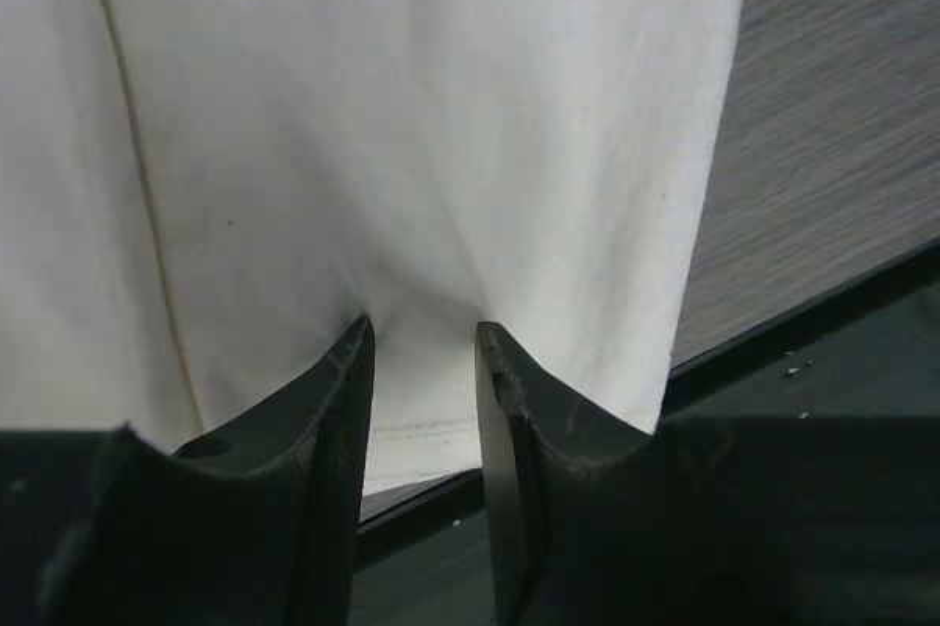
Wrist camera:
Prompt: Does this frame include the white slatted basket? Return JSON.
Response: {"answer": false}

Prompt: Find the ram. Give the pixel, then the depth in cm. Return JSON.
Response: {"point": null, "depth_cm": null}

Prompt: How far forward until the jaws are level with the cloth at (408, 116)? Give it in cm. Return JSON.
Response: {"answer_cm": 2.2}

